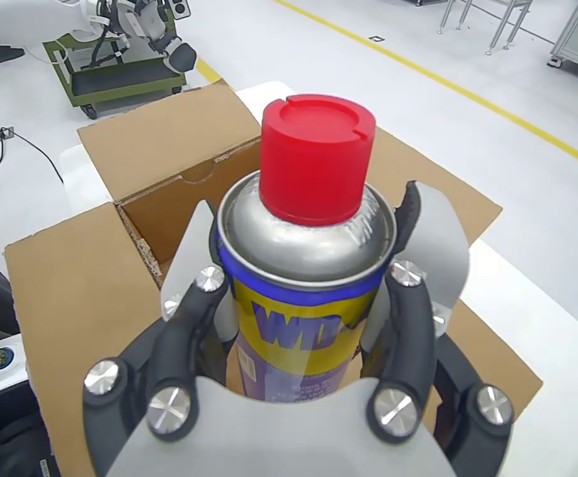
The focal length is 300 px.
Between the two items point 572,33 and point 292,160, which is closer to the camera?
point 292,160

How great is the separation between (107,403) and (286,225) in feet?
0.195

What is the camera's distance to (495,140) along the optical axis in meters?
1.783

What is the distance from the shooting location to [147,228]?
0.425 meters

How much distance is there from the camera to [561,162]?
1.674 meters

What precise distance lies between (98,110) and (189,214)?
1.752 m

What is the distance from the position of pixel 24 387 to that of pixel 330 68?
2.506 meters

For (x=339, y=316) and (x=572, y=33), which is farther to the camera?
(x=572, y=33)

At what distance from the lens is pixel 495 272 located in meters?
0.488

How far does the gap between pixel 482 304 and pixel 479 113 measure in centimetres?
207.5

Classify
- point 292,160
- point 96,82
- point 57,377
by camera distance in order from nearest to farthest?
point 292,160 < point 57,377 < point 96,82

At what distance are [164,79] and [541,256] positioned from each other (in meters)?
2.196

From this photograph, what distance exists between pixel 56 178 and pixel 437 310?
1.770 m

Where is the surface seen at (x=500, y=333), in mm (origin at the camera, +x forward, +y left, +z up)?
(433, -307, -140)

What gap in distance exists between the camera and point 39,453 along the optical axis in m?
0.601

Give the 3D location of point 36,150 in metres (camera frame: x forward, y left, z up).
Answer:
(1.499, 1.332, 0.450)

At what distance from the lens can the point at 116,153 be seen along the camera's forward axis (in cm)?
38.7

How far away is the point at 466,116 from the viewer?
1930 mm

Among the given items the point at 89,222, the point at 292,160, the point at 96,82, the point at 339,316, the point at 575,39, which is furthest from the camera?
the point at 575,39

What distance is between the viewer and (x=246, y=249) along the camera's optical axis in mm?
91

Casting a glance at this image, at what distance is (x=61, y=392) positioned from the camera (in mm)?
244

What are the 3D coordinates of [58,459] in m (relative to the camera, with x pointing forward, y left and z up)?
(0.219, 0.167, -0.160)

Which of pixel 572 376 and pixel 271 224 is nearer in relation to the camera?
pixel 271 224
